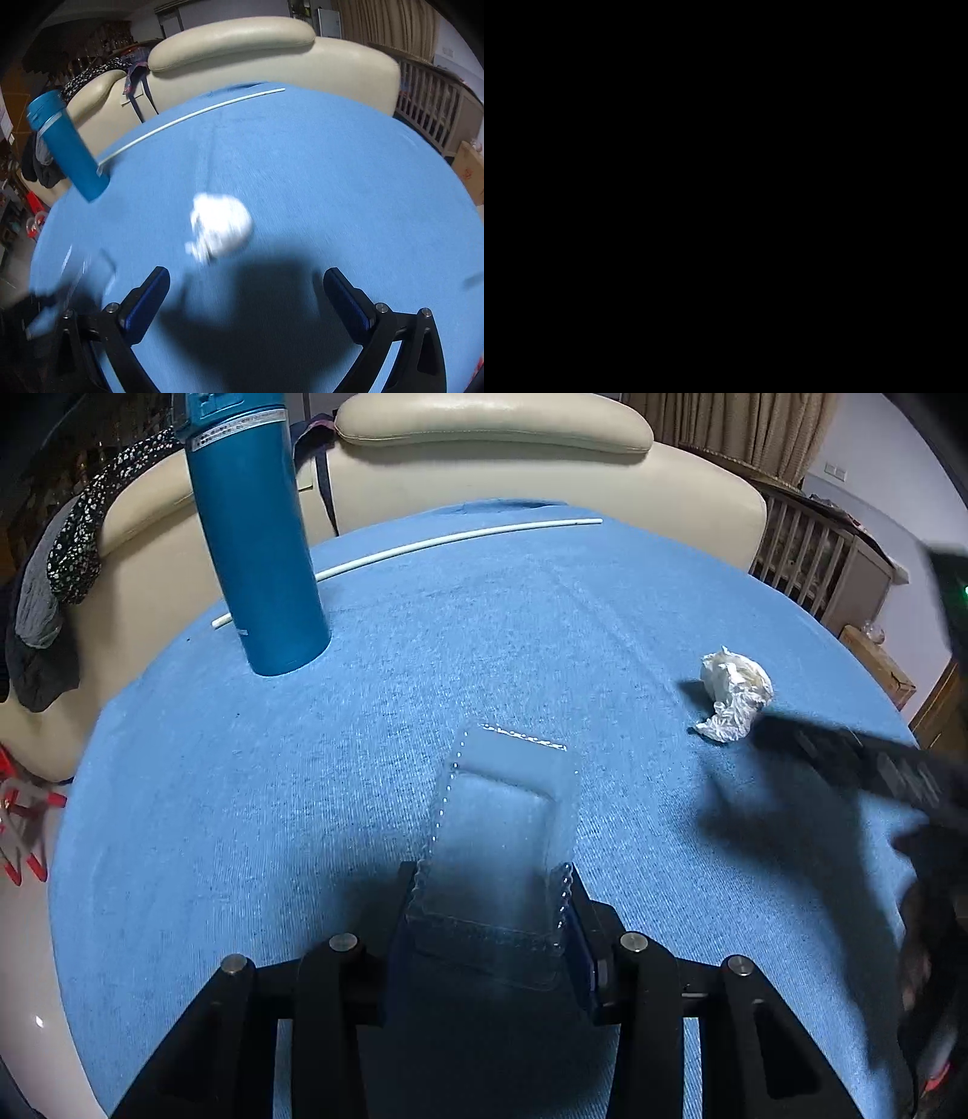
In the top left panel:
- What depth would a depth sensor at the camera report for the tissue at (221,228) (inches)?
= 5.0
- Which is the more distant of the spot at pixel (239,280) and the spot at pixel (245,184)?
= spot at pixel (245,184)
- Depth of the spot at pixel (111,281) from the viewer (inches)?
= 6.1
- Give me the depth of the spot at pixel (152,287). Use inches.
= 3.3
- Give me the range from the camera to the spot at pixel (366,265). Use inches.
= 5.0
